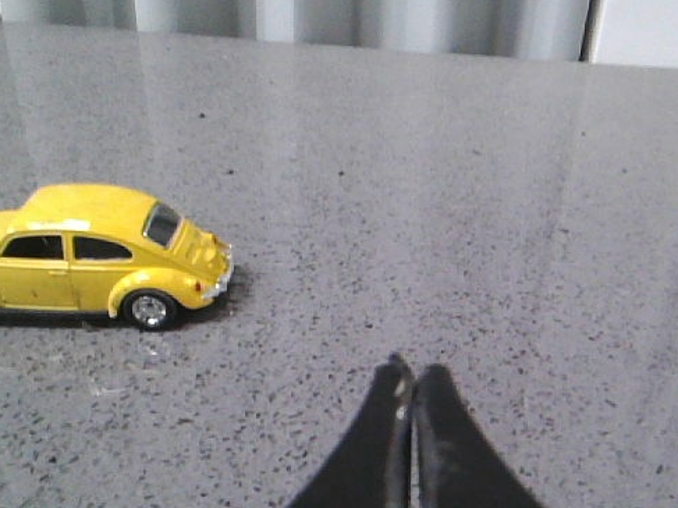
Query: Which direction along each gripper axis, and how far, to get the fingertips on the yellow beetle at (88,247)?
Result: Left: 11.4cm, down: 2.1cm, forward: 12.7cm
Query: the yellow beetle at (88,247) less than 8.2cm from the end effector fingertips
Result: No
